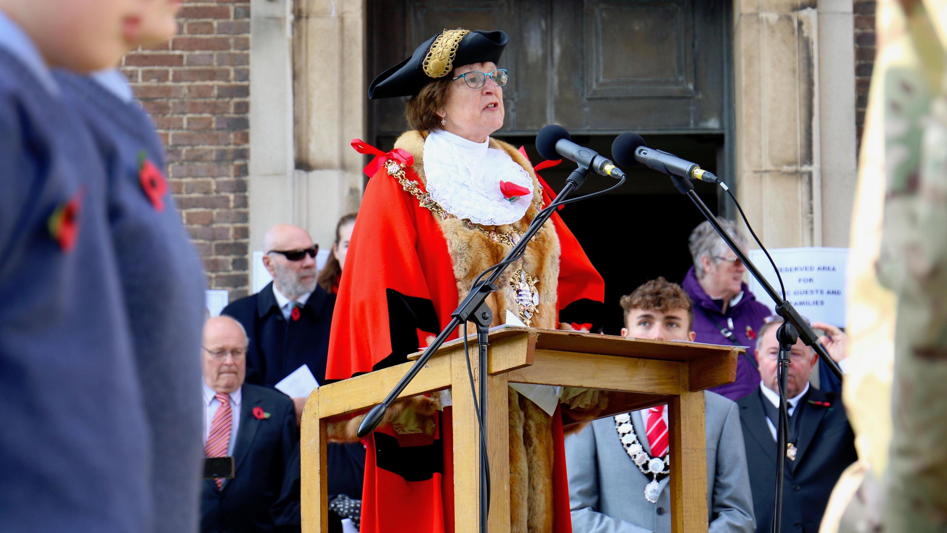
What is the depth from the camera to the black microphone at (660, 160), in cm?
614.1
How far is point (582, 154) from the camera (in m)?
6.40
